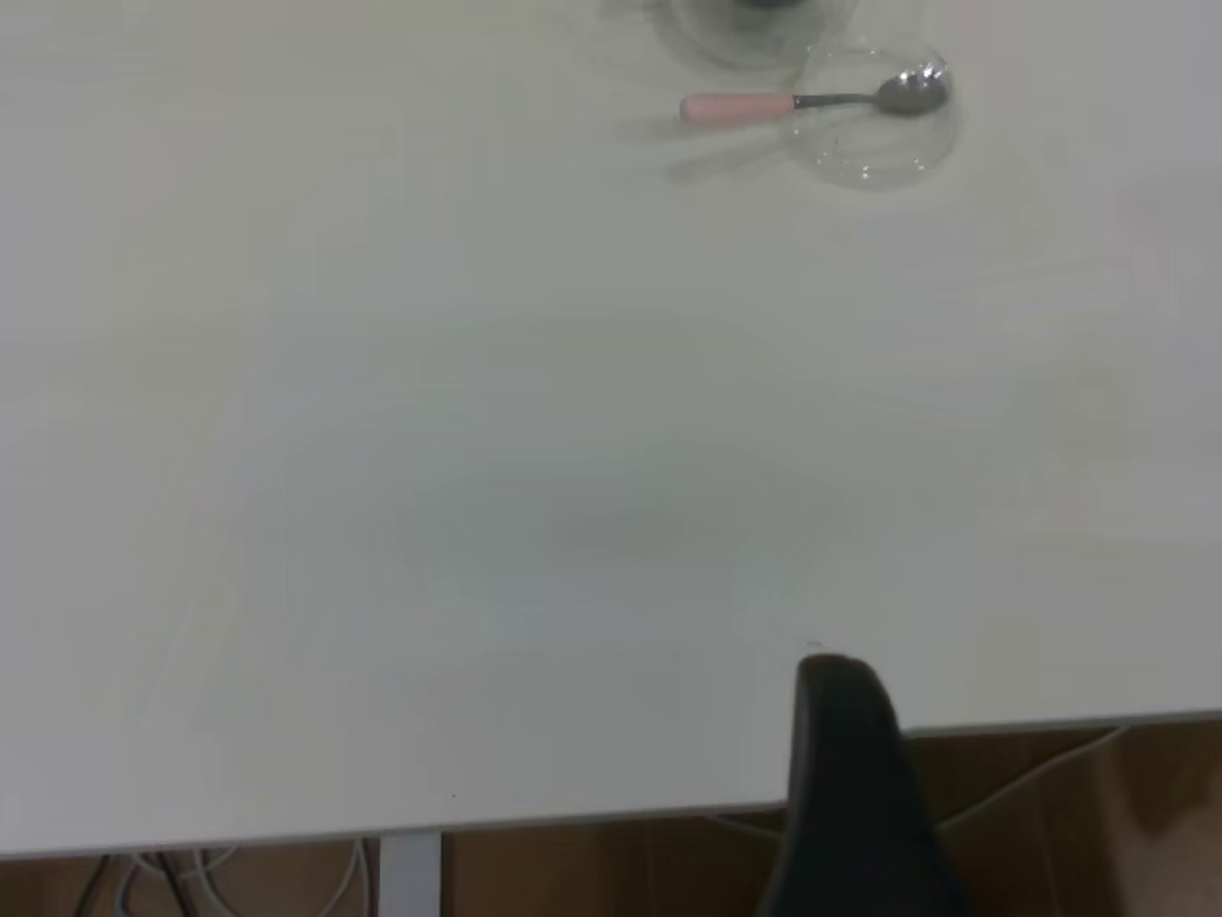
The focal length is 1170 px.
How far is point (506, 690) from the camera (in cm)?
46.1
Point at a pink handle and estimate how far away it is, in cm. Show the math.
Pixel: (711, 106)
Edges: (680, 109), (793, 106)
Size in the image = √((793 - 680)² + (109 - 106)²) = 113 px
Physical size ≈ 5.6 cm
Distance = focal length × physical size / size in the image = 1170 × 5.6 / 113 = 58.0 cm
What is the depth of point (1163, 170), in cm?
56.5
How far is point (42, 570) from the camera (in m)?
0.482
